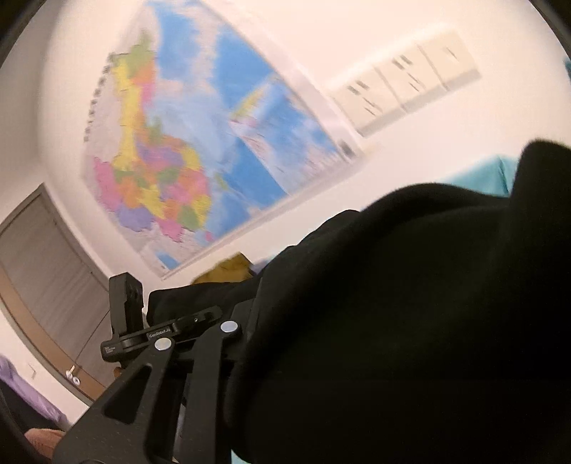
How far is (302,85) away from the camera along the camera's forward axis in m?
0.279

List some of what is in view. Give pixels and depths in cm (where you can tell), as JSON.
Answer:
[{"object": "grey door", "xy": [46, 271]}, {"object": "wall map", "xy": [200, 157], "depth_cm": 41.8}]

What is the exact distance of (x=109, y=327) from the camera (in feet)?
3.464

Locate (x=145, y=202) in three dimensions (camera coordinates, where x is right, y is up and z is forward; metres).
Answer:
(-0.440, 0.098, 0.579)

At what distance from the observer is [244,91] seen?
0.307 metres

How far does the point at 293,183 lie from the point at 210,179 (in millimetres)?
186

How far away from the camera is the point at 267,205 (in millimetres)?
446

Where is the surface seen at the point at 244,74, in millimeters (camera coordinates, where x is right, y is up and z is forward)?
(-70, 262, 288)

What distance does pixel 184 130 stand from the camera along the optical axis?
0.386 metres

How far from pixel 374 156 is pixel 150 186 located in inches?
22.17

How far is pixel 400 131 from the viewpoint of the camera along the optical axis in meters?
0.276

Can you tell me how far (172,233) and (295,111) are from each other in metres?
0.520

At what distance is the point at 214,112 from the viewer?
0.346 meters

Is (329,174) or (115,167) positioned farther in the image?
(115,167)

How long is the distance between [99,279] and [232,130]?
1.537 meters

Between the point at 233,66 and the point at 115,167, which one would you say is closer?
the point at 233,66

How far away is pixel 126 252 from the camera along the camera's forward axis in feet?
2.835
